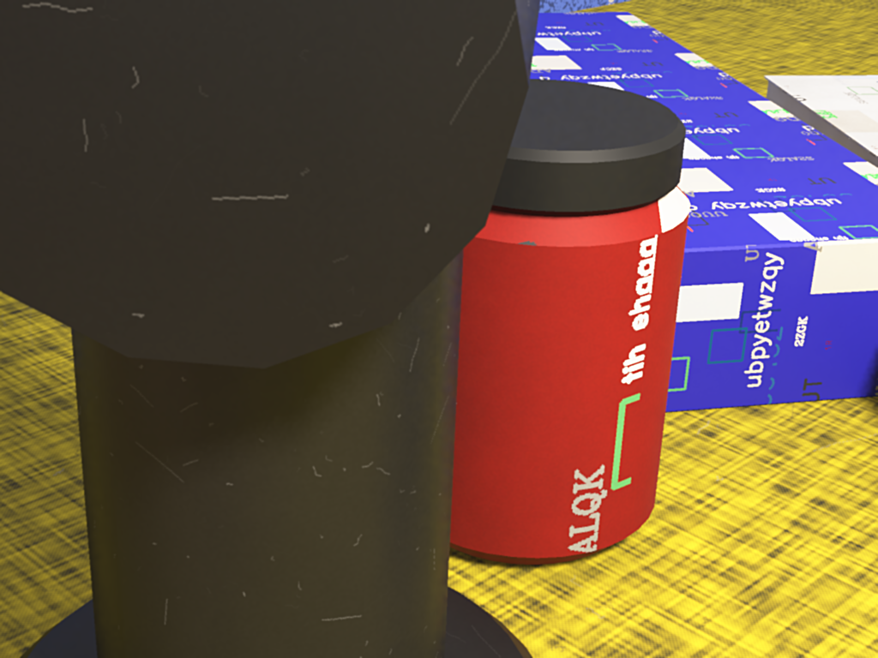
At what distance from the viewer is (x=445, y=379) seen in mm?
208

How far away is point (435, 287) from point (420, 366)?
1.2cm

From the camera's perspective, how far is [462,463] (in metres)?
0.330

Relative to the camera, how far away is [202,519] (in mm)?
195

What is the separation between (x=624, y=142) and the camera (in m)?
0.306

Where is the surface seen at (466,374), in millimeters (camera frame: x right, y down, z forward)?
(6, 10, 320)

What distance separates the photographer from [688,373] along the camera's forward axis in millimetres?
414

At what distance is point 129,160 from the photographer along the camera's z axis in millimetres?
161

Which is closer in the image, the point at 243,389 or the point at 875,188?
the point at 243,389

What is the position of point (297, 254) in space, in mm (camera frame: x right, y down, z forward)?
(-17, -9, 164)

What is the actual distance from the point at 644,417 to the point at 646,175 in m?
0.061

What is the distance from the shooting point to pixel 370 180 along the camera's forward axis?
6.27 inches

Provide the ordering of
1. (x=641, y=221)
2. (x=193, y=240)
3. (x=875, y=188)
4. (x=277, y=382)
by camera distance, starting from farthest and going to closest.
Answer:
(x=875, y=188) > (x=641, y=221) > (x=277, y=382) > (x=193, y=240)

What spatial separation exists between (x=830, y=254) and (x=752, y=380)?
0.044m

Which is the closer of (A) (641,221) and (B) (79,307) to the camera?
(B) (79,307)

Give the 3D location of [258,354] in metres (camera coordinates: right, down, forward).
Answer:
(-0.022, 0.003, 0.170)

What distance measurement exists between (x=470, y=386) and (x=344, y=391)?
13.3cm

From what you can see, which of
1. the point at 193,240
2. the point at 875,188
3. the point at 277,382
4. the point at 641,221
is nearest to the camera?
the point at 193,240

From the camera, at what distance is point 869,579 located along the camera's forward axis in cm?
34.3

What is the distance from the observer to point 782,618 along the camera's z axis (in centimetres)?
32.7

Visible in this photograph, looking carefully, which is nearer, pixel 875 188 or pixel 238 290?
pixel 238 290

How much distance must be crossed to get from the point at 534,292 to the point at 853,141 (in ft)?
1.207

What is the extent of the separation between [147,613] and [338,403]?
46 mm
